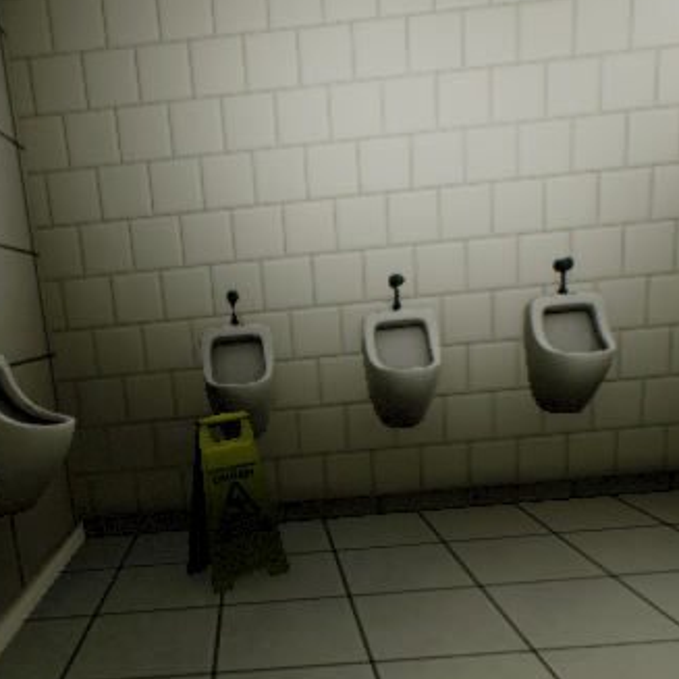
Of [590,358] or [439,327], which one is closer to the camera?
[590,358]

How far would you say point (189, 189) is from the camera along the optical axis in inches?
131

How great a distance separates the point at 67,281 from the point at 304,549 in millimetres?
1762

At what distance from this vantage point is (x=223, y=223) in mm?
3349

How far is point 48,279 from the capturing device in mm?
3242

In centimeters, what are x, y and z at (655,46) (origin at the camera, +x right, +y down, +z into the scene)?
(138, -127, 359)

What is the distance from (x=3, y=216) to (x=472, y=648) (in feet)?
8.20

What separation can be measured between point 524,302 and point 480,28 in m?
1.25

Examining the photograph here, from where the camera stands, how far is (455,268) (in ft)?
11.5

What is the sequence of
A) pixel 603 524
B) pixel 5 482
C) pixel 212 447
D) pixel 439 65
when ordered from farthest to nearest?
pixel 439 65 → pixel 603 524 → pixel 212 447 → pixel 5 482

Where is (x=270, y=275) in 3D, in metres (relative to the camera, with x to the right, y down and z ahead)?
(-0.36, -0.30, 3.39)

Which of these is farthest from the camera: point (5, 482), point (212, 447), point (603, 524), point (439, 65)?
point (439, 65)

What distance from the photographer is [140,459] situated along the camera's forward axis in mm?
3329

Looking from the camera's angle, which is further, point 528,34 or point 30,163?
point 528,34

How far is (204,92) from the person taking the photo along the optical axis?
3320 mm

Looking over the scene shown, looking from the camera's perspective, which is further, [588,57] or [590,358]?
[588,57]

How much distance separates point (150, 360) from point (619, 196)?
239cm

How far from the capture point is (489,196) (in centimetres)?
351

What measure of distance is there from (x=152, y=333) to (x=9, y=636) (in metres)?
1.63

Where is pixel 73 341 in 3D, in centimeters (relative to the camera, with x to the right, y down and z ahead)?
(-135, 1, 327)

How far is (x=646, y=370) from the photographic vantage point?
12.0ft

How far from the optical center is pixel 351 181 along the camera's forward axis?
11.2 ft

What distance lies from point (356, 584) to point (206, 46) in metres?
2.52
